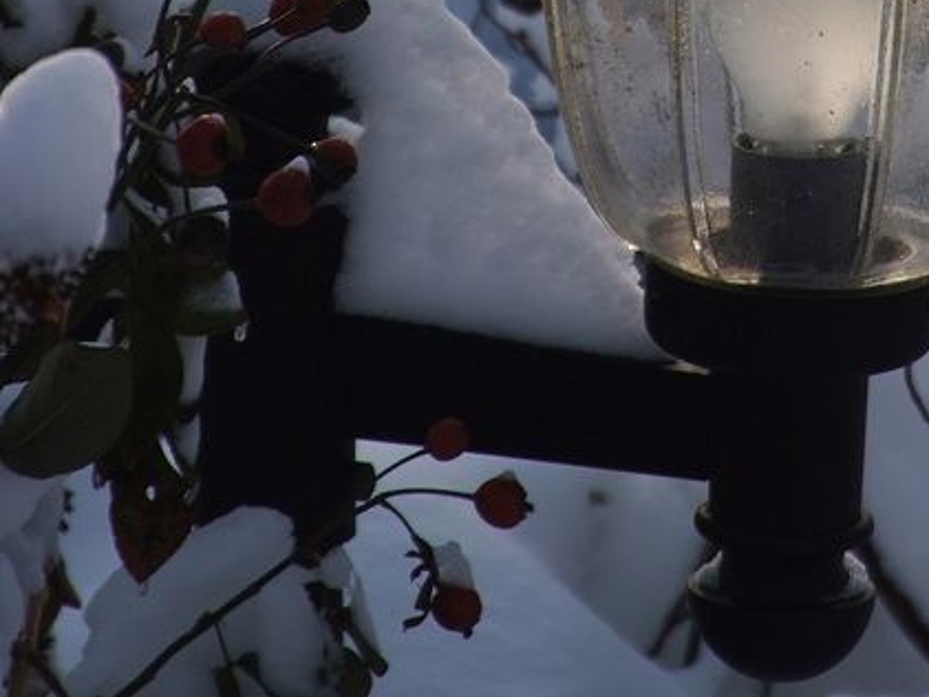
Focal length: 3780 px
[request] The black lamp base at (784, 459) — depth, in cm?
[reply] 137.0 cm.
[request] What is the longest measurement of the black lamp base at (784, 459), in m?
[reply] 0.139 m.
